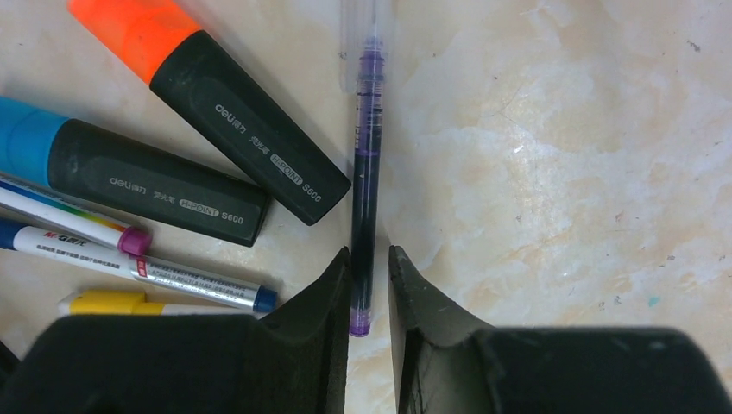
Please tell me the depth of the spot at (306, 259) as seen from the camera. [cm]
The depth is 15.5 cm.
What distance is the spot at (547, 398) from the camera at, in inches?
I'd say 1.2 in.
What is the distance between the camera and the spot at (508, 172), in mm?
It's about 148 mm away.
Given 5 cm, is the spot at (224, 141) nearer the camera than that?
nope
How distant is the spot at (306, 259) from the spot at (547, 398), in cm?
My estimate is 13.2 cm.
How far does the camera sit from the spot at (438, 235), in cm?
Maybe 15.4 cm.
